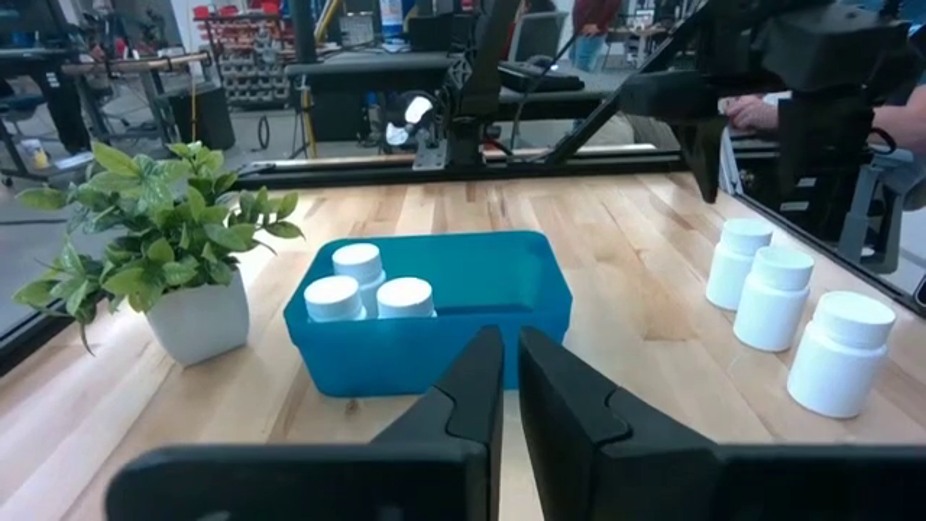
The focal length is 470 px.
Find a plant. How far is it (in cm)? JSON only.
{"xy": [184, 236], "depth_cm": 29.8}
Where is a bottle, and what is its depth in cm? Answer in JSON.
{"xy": [841, 356], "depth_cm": 27.7}
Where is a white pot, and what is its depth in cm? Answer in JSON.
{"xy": [197, 317], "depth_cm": 34.2}
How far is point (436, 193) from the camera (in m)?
0.73
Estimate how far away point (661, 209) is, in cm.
63.8
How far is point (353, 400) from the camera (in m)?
0.33
